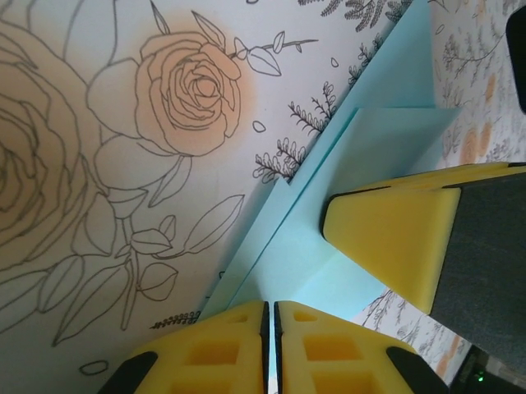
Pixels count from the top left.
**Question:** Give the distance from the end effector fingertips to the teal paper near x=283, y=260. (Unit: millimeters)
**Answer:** 17 millimeters

